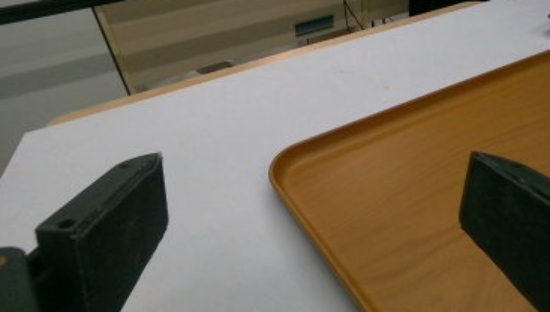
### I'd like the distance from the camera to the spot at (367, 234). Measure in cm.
about 17.5 cm

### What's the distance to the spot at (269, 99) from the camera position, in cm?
about 34.3 cm

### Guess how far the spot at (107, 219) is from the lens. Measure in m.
about 0.067 m

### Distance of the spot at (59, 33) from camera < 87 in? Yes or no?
yes

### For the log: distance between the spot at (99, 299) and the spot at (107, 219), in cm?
about 1.6 cm

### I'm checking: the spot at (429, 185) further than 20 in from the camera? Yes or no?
no

